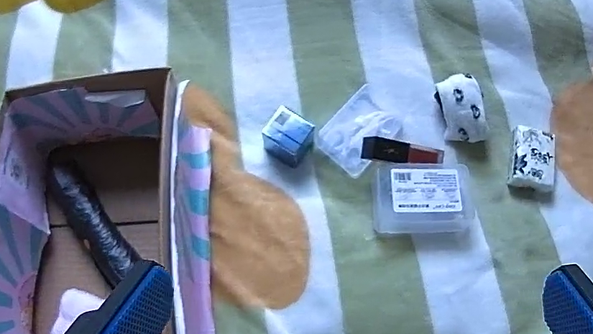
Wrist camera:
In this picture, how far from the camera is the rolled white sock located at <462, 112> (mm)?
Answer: 422 millimetres
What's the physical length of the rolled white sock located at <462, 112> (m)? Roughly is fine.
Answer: 0.07 metres
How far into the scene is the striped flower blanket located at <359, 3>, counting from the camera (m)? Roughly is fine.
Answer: 0.48 metres
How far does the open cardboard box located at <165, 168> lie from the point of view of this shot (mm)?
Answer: 286 millimetres
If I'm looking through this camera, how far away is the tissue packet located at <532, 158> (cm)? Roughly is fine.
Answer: 43 centimetres
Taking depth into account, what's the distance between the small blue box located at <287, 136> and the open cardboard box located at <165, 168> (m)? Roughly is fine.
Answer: 0.13 metres
